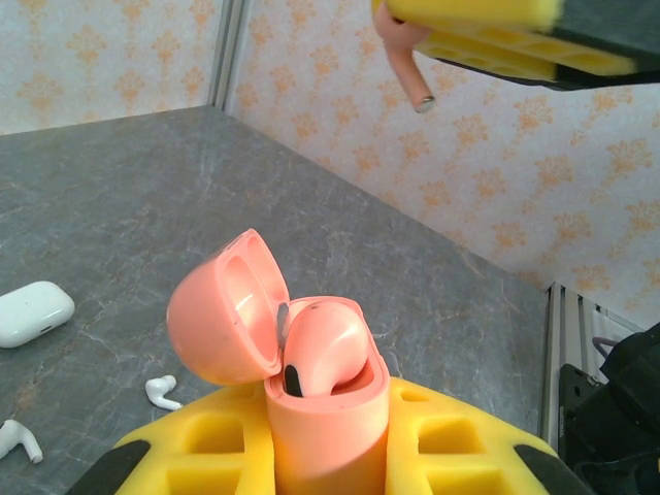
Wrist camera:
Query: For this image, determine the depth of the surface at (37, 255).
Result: 0.376 meters.
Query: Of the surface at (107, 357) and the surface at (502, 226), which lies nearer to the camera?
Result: The surface at (107, 357).
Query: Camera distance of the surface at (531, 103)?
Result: 0.595 meters.
